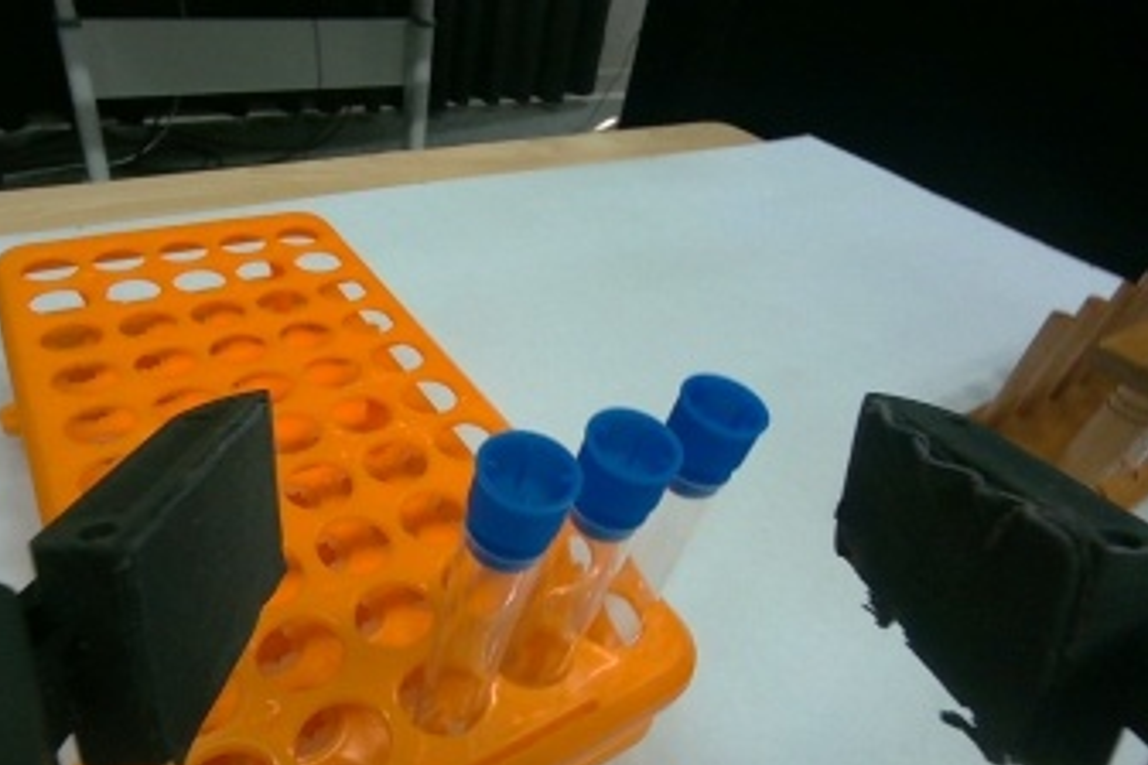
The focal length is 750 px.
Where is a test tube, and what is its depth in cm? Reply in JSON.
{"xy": [531, 479], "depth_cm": 11.5}
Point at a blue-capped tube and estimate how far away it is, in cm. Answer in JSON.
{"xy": [719, 414], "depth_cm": 13.5}
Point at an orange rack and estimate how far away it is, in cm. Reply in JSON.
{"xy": [169, 315], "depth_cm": 24.8}
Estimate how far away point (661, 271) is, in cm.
42.5
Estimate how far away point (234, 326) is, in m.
0.247
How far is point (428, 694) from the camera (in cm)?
15.1
